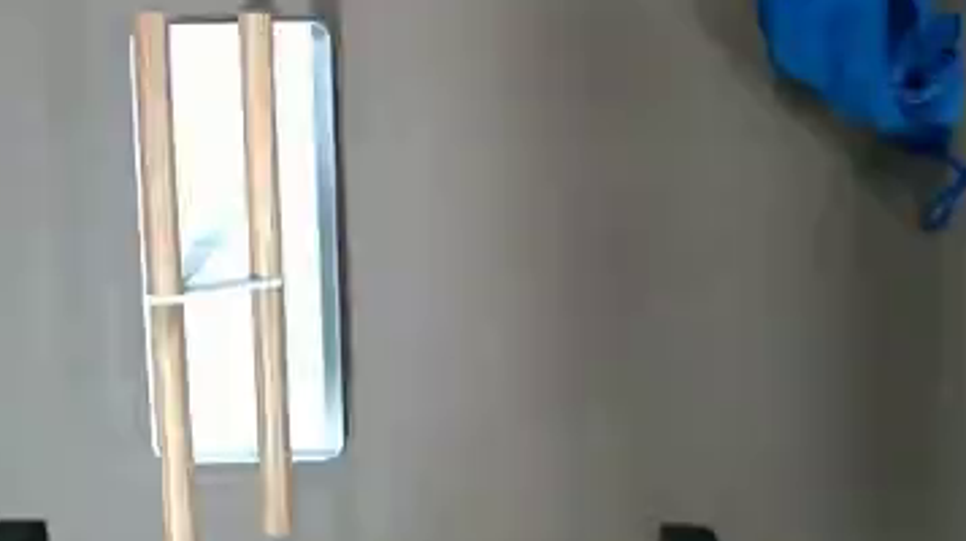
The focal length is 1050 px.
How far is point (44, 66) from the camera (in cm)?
56.0
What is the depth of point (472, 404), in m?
0.588
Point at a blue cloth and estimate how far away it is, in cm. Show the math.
Location: (853, 25)
Endpoints: (764, 34), (962, 30)
Size in pixels = √((962 − 764)² + (34 − 30)²) = 198 px
Actual size ≈ 10.7 cm
Distance from the camera = focal length × actual size / size in pixels = 1050 × 10.7 / 198 = 56.7 cm
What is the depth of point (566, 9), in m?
0.563
